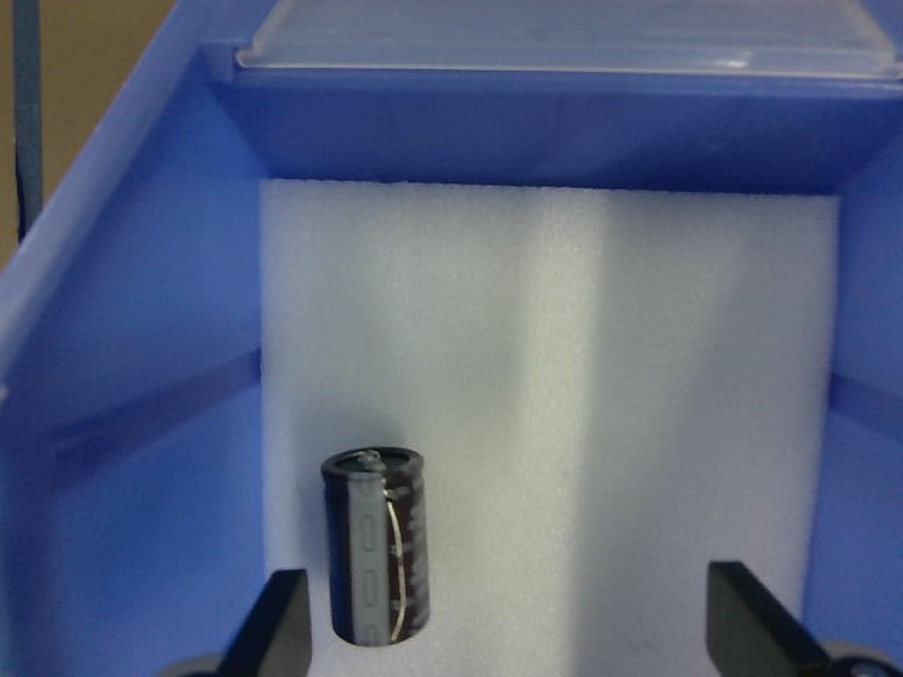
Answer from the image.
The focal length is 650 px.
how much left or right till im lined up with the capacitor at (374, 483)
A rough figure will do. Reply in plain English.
Something like 0.04 m left.
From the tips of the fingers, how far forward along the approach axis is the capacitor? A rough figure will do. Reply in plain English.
Approx. 0.04 m.
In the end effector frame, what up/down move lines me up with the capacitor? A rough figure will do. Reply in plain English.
Should be 0.01 m up.
